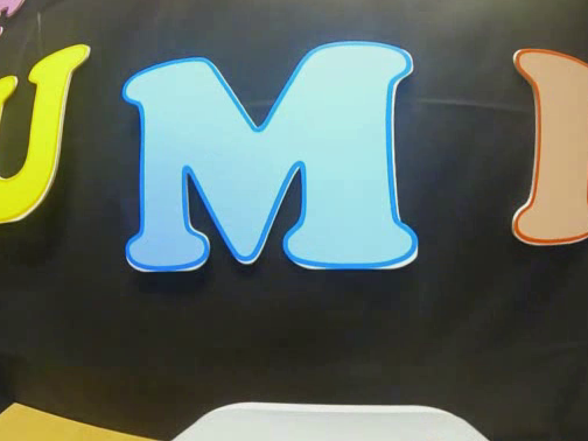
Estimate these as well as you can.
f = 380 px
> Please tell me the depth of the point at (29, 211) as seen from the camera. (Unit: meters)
0.430 m
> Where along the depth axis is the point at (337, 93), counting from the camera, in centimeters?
37.6 cm
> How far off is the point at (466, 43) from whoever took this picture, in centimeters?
36.7 cm
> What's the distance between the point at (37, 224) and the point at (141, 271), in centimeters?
20.0 cm
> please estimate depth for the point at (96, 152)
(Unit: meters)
0.431 m
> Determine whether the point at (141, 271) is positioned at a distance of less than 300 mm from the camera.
no
